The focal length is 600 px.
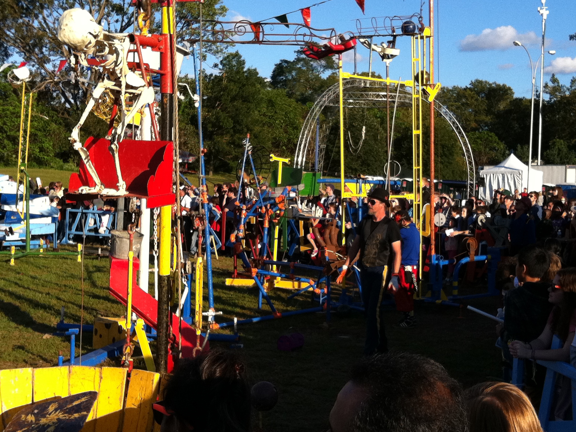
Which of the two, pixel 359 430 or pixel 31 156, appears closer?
pixel 359 430

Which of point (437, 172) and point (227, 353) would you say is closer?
point (227, 353)

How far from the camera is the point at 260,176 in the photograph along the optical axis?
48.4 feet

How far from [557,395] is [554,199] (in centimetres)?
1199

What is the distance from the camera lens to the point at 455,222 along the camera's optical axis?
12.3 meters

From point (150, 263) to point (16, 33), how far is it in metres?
26.1

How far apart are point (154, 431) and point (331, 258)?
6.71 metres

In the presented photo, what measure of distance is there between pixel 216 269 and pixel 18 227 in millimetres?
5515

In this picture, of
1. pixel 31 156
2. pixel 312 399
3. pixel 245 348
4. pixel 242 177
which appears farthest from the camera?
pixel 31 156

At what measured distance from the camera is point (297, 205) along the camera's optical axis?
13.0m

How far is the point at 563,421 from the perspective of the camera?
3.74 meters

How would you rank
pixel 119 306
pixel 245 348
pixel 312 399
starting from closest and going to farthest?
pixel 312 399
pixel 245 348
pixel 119 306

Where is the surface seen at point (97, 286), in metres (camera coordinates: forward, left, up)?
(10.38, 3.28, -1.22)

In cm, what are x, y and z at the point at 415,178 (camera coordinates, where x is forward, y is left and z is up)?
(917, -193, 57)

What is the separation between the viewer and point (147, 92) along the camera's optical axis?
3714 millimetres

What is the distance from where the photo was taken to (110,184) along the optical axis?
3863 mm

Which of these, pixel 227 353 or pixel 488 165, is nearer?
pixel 227 353

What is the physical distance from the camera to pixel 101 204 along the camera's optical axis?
1612 centimetres

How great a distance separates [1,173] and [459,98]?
1934 inches

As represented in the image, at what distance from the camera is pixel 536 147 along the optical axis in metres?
53.0

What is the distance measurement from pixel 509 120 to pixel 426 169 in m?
28.0

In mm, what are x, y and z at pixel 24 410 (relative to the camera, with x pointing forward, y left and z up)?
(3312, 1445, -1066)

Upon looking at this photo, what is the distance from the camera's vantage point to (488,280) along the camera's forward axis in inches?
394
